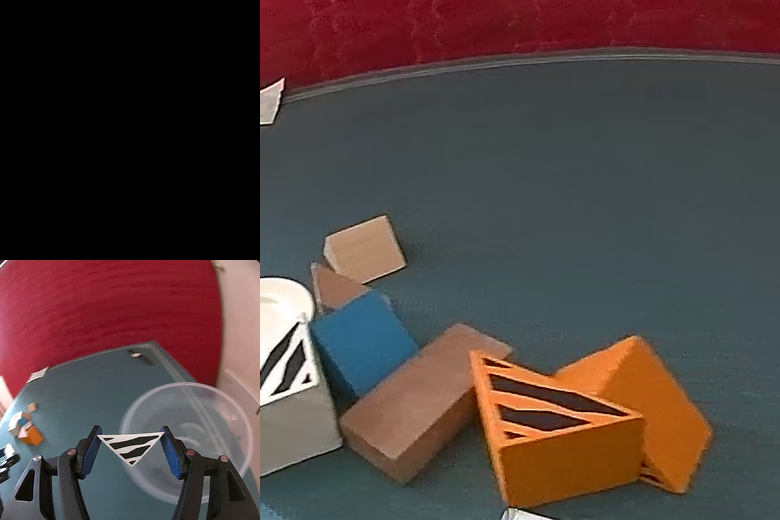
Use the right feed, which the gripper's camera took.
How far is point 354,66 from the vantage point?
59.8cm

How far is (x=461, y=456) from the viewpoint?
0.183 meters

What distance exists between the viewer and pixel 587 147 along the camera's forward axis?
0.387 metres

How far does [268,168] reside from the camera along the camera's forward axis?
41.0cm

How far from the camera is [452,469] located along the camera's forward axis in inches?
7.05

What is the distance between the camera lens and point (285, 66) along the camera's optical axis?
58.6cm

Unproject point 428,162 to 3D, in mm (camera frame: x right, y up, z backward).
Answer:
(-59, 64, -383)

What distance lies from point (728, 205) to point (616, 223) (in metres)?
0.067

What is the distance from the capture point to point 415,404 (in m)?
0.185

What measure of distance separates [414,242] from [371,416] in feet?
0.430

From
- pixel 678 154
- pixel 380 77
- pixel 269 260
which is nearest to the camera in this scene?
pixel 269 260

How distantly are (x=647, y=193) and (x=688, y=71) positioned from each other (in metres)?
0.273

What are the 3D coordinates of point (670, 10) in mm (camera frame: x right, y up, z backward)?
(153, 280, -607)

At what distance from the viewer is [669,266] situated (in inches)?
10.52

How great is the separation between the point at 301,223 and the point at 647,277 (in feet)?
0.642

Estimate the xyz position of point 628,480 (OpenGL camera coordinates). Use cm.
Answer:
(3.2, -6.5, -16.9)

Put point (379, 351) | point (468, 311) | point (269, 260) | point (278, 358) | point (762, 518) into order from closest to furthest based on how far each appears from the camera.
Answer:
1. point (762, 518)
2. point (278, 358)
3. point (379, 351)
4. point (468, 311)
5. point (269, 260)

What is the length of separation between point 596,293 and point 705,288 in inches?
1.89

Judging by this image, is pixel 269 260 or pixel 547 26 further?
pixel 547 26

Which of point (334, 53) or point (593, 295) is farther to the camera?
point (334, 53)

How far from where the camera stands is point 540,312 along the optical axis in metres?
0.244

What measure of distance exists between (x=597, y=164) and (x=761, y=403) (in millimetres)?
203

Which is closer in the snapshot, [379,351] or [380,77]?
[379,351]
